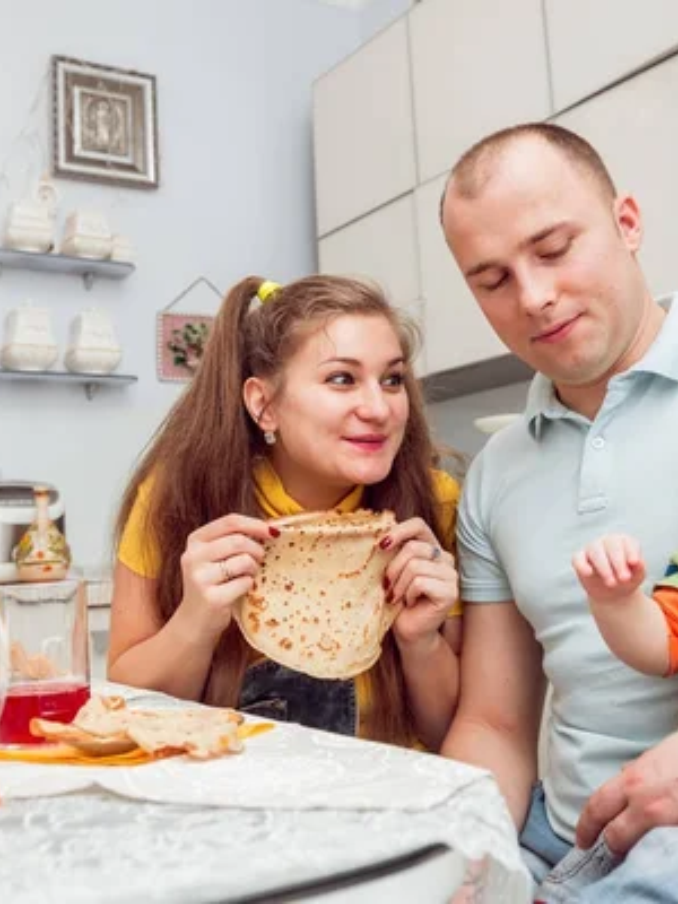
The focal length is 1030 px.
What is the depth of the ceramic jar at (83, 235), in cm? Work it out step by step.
Edges: (61, 237), (113, 237)
Real span: about 16.6 cm
Apparent span = 113 - 61 = 52 px
Distance from the camera = focal length * real span / apparent span = 1030 * 16.6 / 52 = 328.8 cm
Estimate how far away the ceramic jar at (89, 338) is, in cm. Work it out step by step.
Edges: (92, 309), (92, 374)
Real span: about 20.7 cm
Apparent span = 374 - 309 = 65 px
Distance from the camera = focal length * real span / apparent span = 1030 * 20.7 / 65 = 328.0 cm
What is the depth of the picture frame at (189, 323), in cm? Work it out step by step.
Edges: (200, 276), (163, 382)
Real span: about 39.1 cm
Apparent span = sqrt((200 - 163)^2 + (382 - 276)^2) = 112 px
Distance from the camera = focal length * real span / apparent span = 1030 * 39.1 / 112 = 359.6 cm
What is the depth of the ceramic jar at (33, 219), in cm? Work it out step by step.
Edges: (41, 178), (41, 253)
Real span: about 23.4 cm
Apparent span = 253 - 178 = 75 px
Distance from the camera = focal length * real span / apparent span = 1030 * 23.4 / 75 = 321.4 cm
